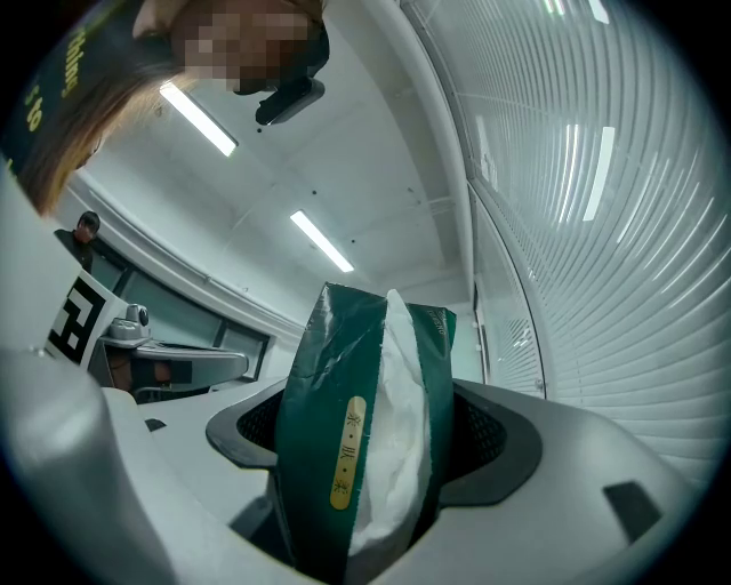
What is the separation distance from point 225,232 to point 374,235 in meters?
2.490

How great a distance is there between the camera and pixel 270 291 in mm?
2913

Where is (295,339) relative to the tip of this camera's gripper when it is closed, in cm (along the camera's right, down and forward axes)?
(-151.0, 99.2, 330.4)

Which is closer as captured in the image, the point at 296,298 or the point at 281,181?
the point at 281,181

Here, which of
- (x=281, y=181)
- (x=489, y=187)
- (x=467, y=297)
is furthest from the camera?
(x=467, y=297)

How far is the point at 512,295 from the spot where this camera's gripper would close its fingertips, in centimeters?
97.7

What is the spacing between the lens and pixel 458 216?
1985 mm

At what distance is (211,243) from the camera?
2.066m

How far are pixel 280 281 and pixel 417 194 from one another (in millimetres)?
2814

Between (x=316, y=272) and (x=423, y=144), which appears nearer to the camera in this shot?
(x=423, y=144)

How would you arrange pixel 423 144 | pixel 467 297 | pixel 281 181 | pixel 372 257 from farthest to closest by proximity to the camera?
pixel 372 257 → pixel 467 297 → pixel 281 181 → pixel 423 144

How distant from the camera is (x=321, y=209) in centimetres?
248.4

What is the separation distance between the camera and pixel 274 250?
3.048m

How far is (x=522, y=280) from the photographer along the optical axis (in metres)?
0.514

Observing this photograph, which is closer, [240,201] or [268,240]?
[240,201]

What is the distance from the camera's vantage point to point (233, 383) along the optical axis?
229.0 cm

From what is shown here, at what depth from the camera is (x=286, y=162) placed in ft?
5.972

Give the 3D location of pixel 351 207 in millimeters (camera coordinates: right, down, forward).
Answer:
(-241, -1254, 2447)

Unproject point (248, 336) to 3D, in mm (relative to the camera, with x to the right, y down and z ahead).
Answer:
(-2142, 831, 2702)

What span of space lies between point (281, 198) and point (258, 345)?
2612 mm

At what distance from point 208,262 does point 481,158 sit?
3251 mm

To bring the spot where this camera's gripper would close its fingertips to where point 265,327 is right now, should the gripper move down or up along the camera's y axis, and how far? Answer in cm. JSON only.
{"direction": "down", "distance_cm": 61.0}

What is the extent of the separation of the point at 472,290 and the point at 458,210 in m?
1.121

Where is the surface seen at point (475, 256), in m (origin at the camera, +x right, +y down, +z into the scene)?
(1.083, -0.339, 1.542)

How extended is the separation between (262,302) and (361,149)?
250.3 centimetres

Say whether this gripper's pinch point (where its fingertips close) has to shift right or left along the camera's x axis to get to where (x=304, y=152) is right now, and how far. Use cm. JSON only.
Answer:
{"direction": "left", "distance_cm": 77.5}

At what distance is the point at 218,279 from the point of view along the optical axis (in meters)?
1.878
